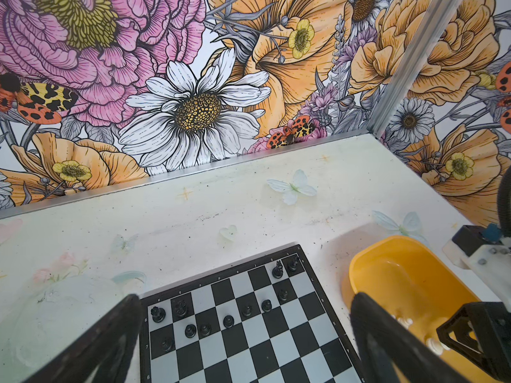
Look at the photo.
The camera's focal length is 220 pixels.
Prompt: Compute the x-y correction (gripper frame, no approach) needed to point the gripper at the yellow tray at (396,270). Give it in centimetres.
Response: To line the gripper up with the yellow tray at (396,270) in its own frame, it should move 27.8cm to the right and 22.2cm down.

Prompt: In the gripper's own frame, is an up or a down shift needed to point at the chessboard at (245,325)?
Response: In the end effector's frame, the vertical direction toward the chessboard at (245,325) is down.

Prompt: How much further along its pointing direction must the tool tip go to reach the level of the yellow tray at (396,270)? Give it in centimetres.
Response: The axial distance from the jaws to the yellow tray at (396,270) is 22.3cm.

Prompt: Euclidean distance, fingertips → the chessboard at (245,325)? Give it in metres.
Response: The straight-line distance between the gripper tips and the chessboard at (245,325) is 0.265m.

